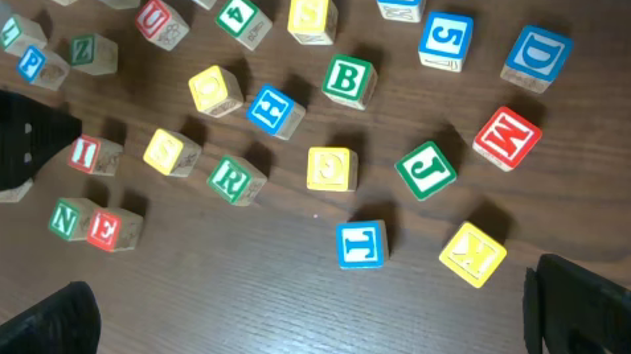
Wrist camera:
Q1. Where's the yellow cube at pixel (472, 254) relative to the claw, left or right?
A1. right

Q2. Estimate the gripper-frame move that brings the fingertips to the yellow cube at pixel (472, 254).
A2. right: 10.7 cm, down: 10.0 cm, forward: 14.4 cm

